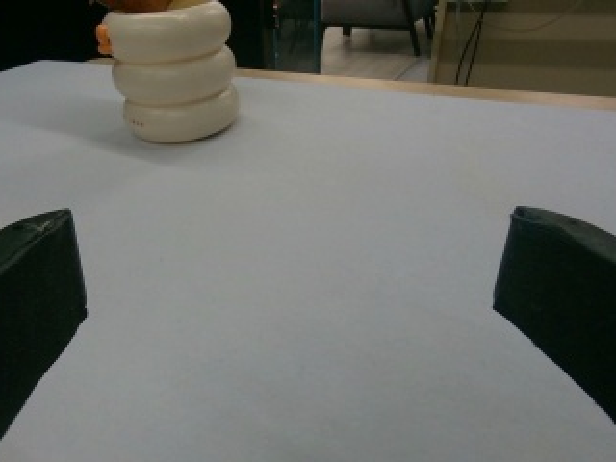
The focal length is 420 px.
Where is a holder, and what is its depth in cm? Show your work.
Pixel: (176, 74)
Edge pixels: (112, 74), (235, 67)
Size in the image = sqrt((235 - 112)**2 + (74 - 67)**2) = 123 px
Actual size ~ 9.8 cm
Distance from the camera = focal length * actual size / size in the image = 420 * 9.8 / 123 = 33.5 cm
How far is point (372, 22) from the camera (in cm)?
316.8
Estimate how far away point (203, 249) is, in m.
0.234
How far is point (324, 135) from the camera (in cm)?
34.4
